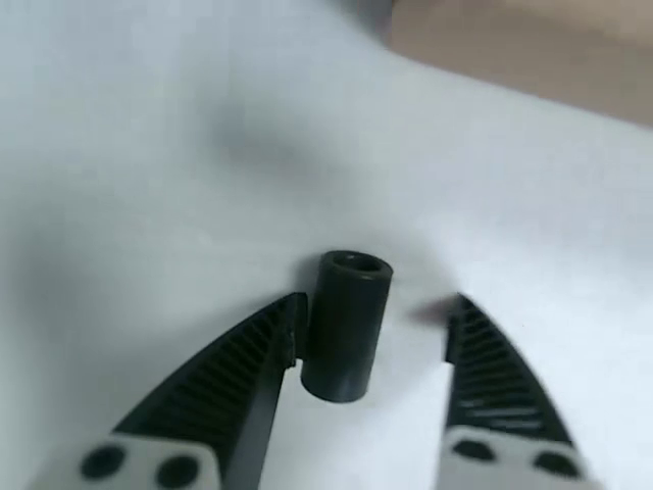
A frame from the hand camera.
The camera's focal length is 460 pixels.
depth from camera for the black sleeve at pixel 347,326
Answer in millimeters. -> 122 mm.
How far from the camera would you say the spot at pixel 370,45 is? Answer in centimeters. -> 10.9 cm.
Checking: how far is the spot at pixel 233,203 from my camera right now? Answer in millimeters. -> 121 mm.
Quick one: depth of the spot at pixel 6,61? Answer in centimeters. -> 11.0 cm.
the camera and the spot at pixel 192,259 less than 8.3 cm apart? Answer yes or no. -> No.
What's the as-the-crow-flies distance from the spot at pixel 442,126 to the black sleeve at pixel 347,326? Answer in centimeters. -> 5.7 cm.
